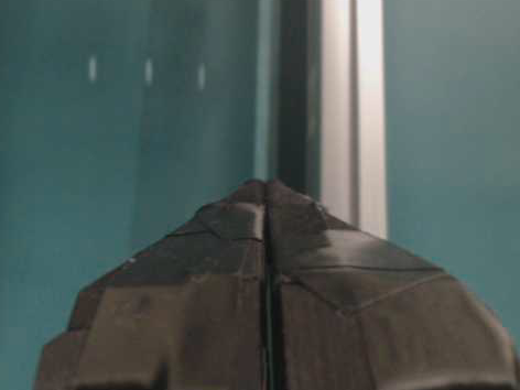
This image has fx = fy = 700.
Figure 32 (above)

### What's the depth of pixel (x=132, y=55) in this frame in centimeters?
About 39.3 cm.

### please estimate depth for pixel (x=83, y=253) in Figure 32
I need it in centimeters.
About 36.0 cm.

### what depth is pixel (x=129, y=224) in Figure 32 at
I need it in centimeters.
About 36.6 cm.

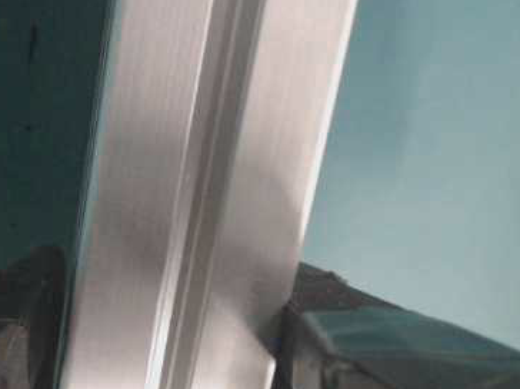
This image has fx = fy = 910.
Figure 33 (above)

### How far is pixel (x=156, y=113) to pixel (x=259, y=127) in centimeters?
About 1.3 cm.

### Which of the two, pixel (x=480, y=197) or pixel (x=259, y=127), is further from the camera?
Pixel (x=480, y=197).

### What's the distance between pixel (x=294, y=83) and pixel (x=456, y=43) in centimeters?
About 7.7 cm.

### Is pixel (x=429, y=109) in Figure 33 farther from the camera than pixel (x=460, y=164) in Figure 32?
No.

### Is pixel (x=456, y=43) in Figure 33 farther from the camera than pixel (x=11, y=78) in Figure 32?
No.

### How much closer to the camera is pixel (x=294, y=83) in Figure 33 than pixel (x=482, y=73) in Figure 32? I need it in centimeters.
28.9 cm.

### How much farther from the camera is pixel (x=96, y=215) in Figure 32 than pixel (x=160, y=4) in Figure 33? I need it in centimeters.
25.6 cm.

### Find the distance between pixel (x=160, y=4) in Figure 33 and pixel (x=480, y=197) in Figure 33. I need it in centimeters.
About 10.4 cm.

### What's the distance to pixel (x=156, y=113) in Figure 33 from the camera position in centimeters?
About 11.3 cm.

